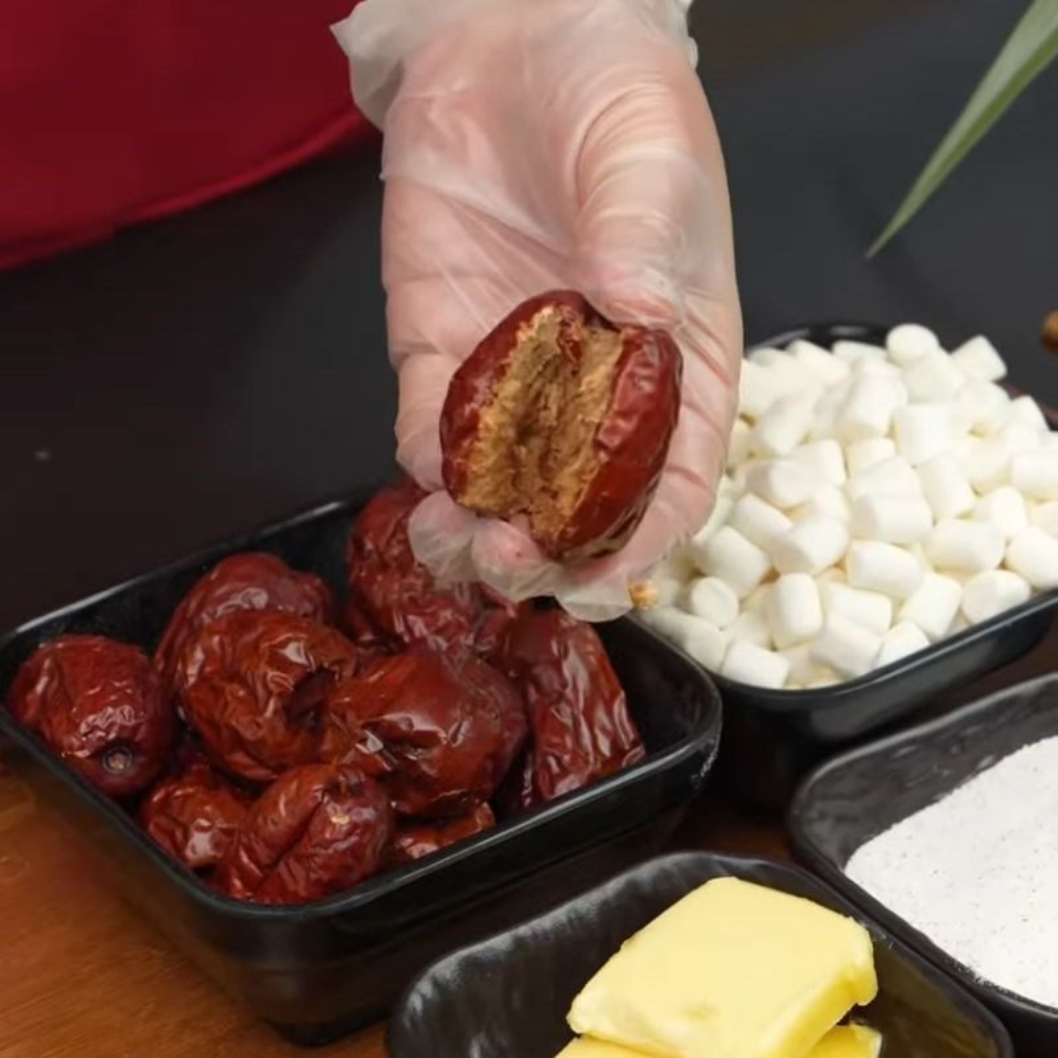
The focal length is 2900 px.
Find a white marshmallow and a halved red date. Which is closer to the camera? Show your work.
White marshmallow: at (892, 519), depth ~ 68.4 cm
Halved red date: at (562, 423), depth ~ 56.7 cm
Compare the depths: 56.7 < 68.4
Answer: halved red date
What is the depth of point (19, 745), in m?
0.614
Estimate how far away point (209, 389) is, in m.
0.780
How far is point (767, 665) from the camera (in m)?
0.650
